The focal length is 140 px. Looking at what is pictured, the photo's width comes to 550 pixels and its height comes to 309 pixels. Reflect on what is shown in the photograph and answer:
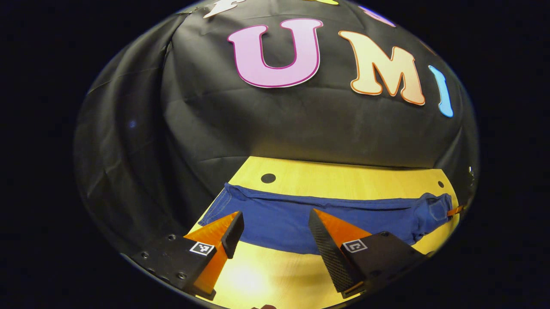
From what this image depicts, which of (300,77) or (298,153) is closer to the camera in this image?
(300,77)

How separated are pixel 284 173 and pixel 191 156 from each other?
34.6 cm

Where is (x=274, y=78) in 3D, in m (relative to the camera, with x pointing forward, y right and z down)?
(0.209, 0.000, -0.160)

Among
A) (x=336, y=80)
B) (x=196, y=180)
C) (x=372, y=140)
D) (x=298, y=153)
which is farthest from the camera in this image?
(x=196, y=180)

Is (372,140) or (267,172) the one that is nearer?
(372,140)

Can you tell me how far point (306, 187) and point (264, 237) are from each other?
0.467ft

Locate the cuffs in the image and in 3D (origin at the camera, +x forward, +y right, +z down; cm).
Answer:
(217, 210), at (22.5, -10.9, 11.5)

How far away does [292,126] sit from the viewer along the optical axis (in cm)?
27.6

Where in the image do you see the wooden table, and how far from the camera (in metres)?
(343, 178), 0.277 metres

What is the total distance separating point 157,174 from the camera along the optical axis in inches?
14.05

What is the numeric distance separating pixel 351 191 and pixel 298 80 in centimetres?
26.0

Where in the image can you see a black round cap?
[268, 178]

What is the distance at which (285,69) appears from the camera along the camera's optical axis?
0.191 meters

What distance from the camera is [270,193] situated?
0.852 ft

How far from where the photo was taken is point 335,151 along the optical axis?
11.21 inches

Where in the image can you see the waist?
(434,210)

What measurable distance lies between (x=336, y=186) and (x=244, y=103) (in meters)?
0.278

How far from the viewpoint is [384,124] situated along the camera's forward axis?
7.77 inches

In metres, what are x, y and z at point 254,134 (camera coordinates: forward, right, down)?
(0.324, -0.049, -0.063)

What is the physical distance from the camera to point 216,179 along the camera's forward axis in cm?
47.2

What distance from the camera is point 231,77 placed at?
9.04 inches
